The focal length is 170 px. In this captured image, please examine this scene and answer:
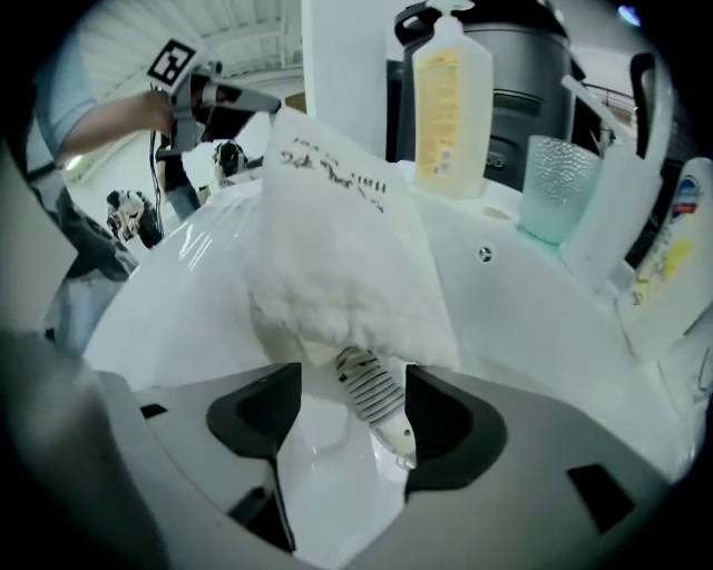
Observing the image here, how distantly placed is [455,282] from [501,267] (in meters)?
0.06

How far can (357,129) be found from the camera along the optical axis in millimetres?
435

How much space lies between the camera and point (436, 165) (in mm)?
196

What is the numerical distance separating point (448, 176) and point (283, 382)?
0.28 m

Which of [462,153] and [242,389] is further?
[462,153]

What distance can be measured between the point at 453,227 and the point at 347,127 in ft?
1.67

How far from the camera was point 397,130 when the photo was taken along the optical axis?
0.49m

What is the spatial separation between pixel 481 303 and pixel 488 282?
1.00 inches

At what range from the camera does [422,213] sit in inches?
8.91

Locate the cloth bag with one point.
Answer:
(333, 222)

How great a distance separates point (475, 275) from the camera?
17.1 centimetres

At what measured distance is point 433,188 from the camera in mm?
219

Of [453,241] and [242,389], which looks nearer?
[242,389]

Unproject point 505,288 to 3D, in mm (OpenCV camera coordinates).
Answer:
(159, 5, 145)

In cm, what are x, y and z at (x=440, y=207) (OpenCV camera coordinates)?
(12.0, -10.9, 21.2)

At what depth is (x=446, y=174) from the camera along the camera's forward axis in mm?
191

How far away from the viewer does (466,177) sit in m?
0.18
